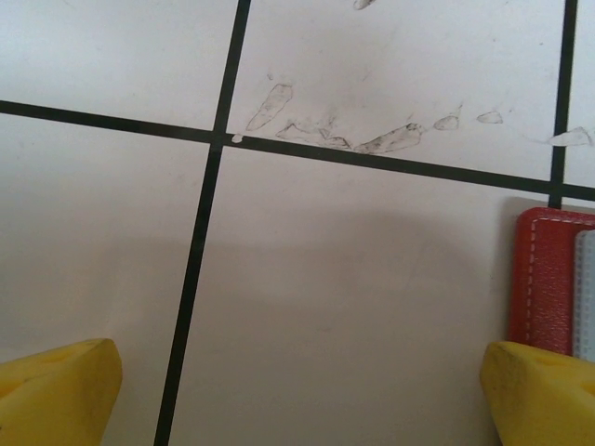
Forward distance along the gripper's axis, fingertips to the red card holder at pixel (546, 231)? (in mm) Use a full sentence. Only counting the approach direction, the red card holder is forward of the fingertip plane by 19 millimetres.
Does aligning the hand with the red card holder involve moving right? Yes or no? Yes.
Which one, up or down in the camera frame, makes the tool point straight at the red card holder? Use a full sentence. Going by the hand-eye camera, the hand must shift toward the red card holder up.
